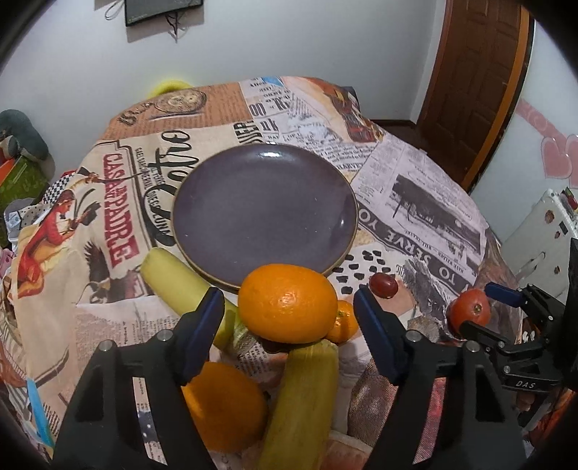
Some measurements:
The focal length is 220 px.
The yellow-green fruit at x=171, y=280 sits 15.1 centimetres from the camera.
The width of the large orange at x=285, y=302 is 5.8 centimetres.
Depth comparison of the large orange at x=285, y=302 and the tomato at x=472, y=306: the farther is the tomato.
In this image, the depth of the purple plate at x=253, y=206 is roughly 23.3 centimetres.
